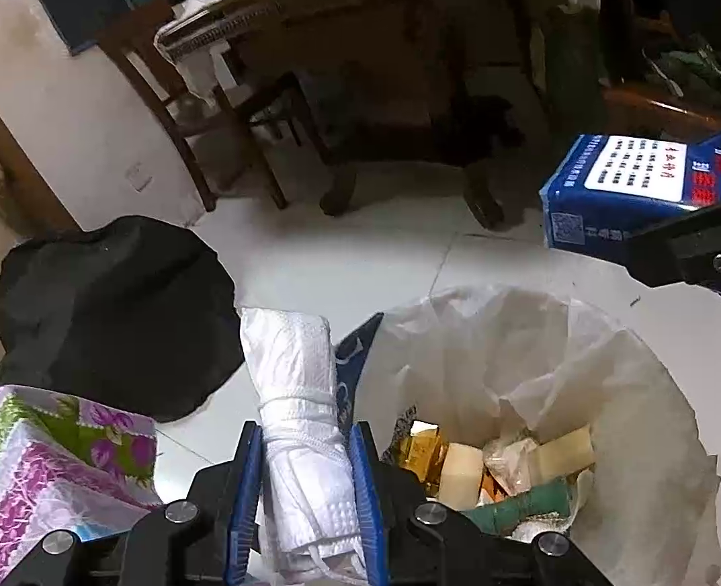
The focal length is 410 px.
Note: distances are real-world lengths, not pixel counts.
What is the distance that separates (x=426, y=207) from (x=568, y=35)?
767 millimetres

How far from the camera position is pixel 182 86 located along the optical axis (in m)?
1.430

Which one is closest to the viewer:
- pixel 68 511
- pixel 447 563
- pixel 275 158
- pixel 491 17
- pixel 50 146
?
pixel 447 563

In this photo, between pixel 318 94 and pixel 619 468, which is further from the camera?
pixel 318 94

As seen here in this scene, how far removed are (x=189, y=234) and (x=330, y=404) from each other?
130.0 cm

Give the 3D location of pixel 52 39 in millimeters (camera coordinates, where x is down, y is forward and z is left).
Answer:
(-946, 949, 1035)

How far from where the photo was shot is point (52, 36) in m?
0.946

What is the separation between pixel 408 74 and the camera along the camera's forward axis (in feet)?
3.346

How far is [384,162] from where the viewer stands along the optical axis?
3.660 feet

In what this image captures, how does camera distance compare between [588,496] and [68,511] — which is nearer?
[68,511]

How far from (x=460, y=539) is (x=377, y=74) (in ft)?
3.990

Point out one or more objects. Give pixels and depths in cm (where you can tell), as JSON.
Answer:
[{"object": "lined bin", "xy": [664, 408]}, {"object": "rolled white bag", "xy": [302, 449], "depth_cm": 10.5}, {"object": "floral-covered box", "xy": [39, 476], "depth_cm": 22.7}]

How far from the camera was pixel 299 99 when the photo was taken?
1501 mm

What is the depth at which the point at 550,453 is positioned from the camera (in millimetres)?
287

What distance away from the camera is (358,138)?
1243 millimetres

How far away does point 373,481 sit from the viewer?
0.288 ft

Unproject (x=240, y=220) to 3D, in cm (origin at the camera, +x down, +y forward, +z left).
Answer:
(-28.4, 151.8, 45.1)

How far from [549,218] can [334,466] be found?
99mm
